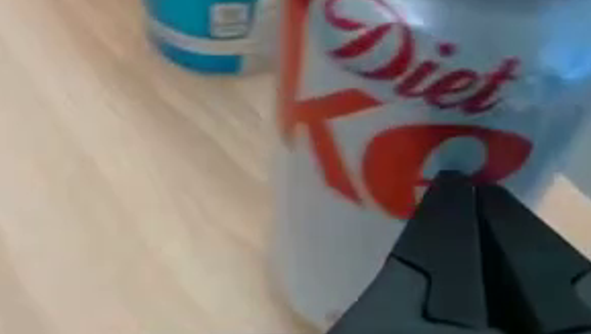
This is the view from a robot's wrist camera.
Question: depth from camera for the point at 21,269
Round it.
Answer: That's 0.18 metres.

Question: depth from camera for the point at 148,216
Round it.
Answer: That's 0.19 metres.

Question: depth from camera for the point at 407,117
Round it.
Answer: That's 0.11 metres.

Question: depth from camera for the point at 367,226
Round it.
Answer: That's 0.13 metres.

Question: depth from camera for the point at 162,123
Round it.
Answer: That's 0.22 metres.

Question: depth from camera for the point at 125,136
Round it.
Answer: That's 0.21 metres.

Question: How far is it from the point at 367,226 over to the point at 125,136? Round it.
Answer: About 0.11 metres, straight-line.

